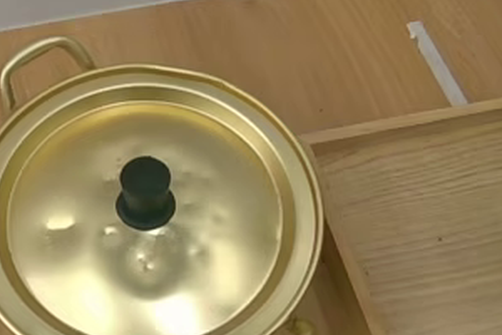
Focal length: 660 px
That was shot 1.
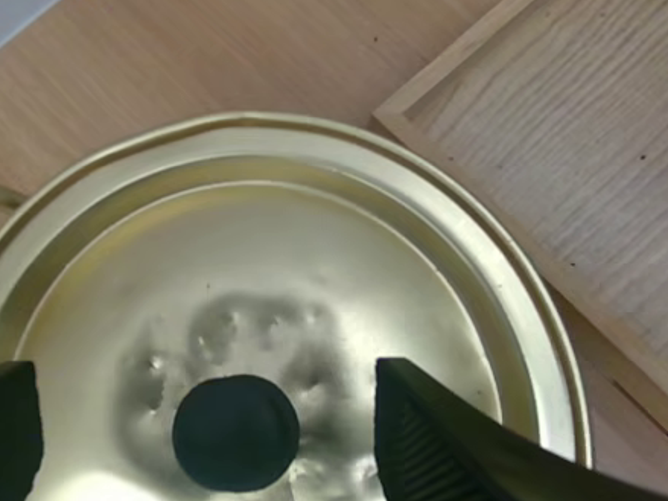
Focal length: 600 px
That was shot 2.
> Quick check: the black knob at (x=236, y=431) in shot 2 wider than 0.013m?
yes
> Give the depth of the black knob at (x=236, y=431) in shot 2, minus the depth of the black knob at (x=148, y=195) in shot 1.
-0.160m
